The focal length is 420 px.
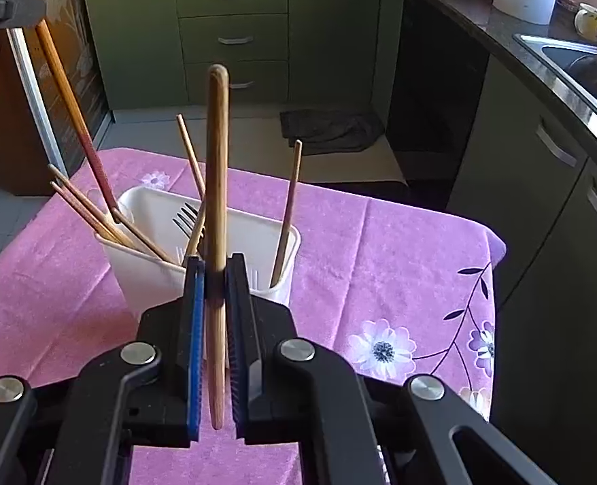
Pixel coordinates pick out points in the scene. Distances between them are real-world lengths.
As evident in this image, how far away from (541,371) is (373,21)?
152.2 centimetres

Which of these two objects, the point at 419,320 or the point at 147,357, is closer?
the point at 147,357

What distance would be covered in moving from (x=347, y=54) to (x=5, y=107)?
4.783 ft

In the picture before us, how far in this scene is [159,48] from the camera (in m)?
1.628

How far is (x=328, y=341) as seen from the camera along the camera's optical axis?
41.9 centimetres

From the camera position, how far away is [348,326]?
1.417 ft

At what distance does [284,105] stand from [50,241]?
1627 millimetres

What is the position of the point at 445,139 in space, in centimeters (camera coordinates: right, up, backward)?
(46.2, 29.4, -121.4)

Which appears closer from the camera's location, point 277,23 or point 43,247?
point 43,247

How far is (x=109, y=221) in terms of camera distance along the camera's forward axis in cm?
28.7

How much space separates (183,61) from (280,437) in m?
1.891

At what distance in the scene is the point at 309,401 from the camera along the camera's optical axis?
0.246 ft

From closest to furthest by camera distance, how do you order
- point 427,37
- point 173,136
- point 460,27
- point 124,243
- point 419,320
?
point 124,243 < point 419,320 < point 460,27 < point 427,37 < point 173,136

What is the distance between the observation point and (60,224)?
0.494 m

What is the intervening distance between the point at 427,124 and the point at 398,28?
0.426 m

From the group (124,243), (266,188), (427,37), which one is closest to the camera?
(124,243)

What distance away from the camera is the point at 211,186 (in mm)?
113

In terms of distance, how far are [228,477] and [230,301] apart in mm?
292

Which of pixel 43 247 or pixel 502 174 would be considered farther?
pixel 502 174

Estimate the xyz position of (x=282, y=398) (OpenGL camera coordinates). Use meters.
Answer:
(-0.002, -0.031, -0.079)

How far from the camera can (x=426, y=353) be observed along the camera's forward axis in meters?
0.414

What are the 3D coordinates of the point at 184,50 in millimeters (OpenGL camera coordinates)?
(-483, 839, -1651)

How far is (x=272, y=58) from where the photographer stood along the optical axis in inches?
68.23
